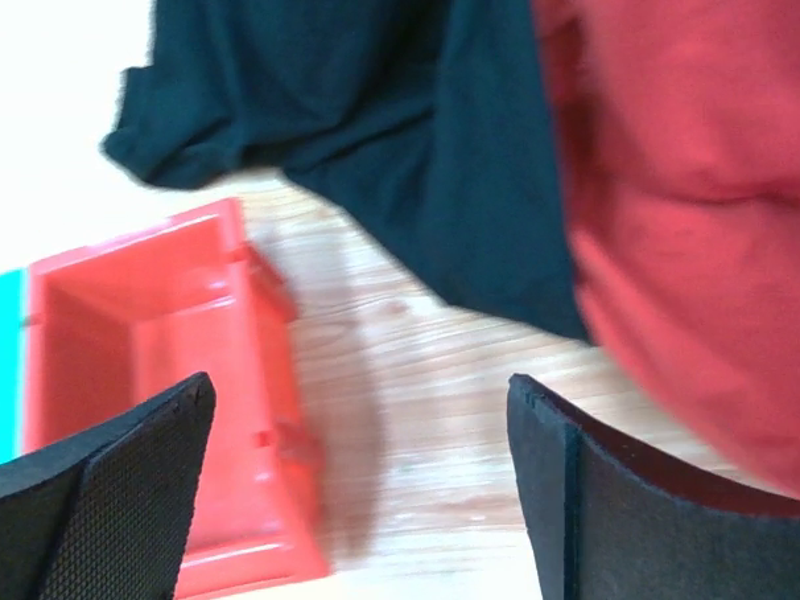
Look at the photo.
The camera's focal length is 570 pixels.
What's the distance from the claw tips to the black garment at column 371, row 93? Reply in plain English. The Euclidean distance from the gripper fingertips to the black garment at column 371, row 93 is 229 mm.
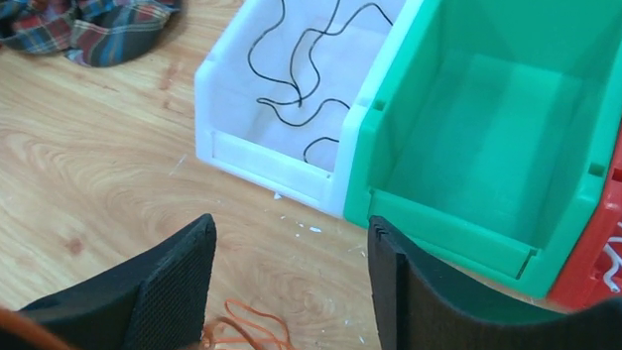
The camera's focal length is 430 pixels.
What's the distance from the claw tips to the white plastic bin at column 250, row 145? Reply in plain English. The Euclidean distance from the gripper fingertips to the white plastic bin at column 250, row 145 is 150 mm.
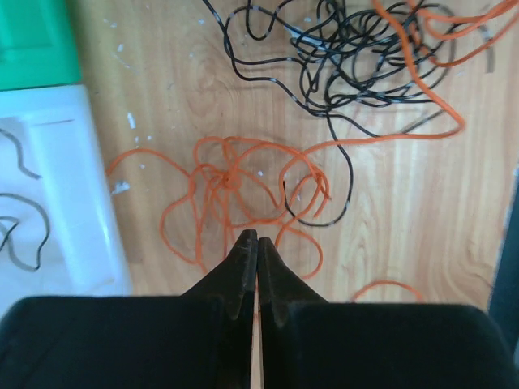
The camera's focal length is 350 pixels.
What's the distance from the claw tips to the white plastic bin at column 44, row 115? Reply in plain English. The Euclidean distance from the gripper fingertips to the white plastic bin at column 44, row 115 is 110 mm.
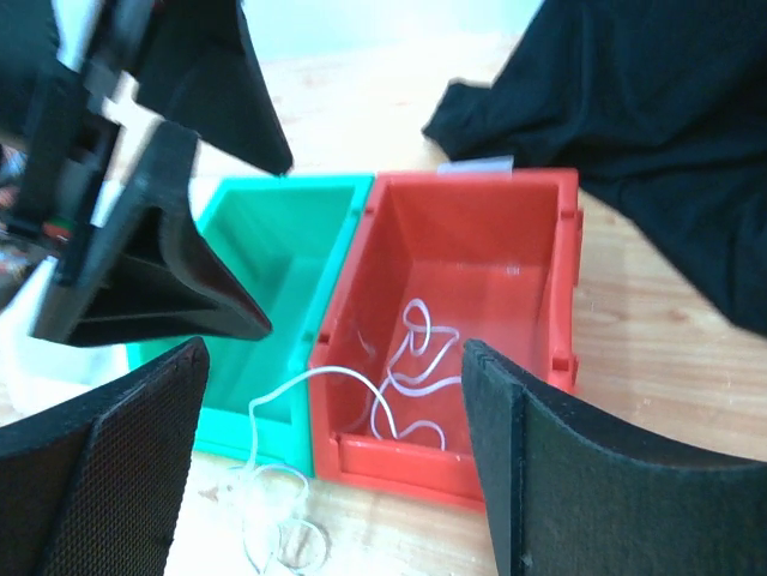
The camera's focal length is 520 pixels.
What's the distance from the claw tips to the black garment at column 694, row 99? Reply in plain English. The Euclidean distance from the gripper fingertips to the black garment at column 694, row 99 is 291 mm.
